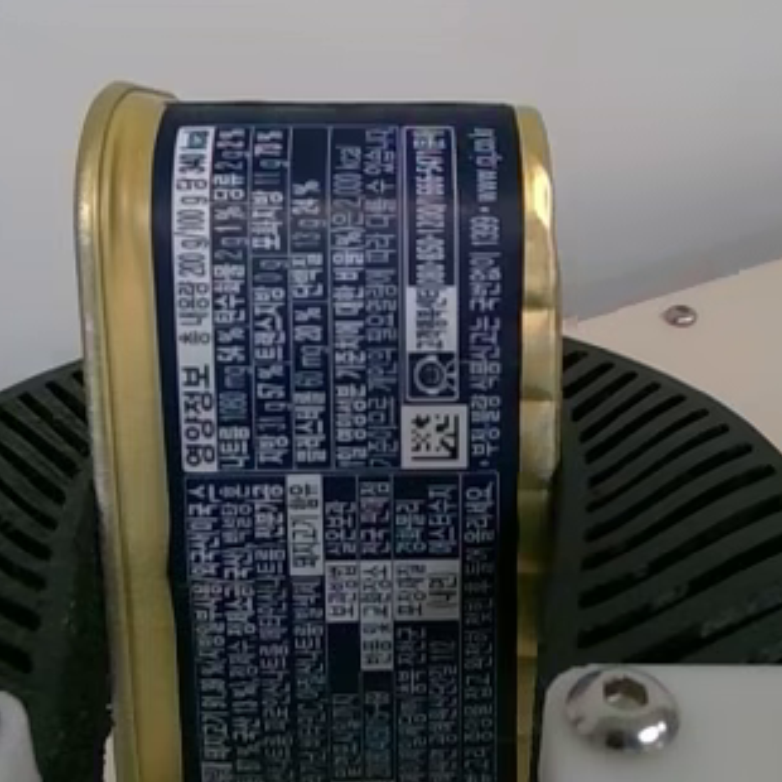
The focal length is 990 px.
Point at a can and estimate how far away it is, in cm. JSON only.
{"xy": [324, 331], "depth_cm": 9.6}
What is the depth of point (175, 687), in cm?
10.2
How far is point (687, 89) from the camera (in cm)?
46.6
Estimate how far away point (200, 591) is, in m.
0.100
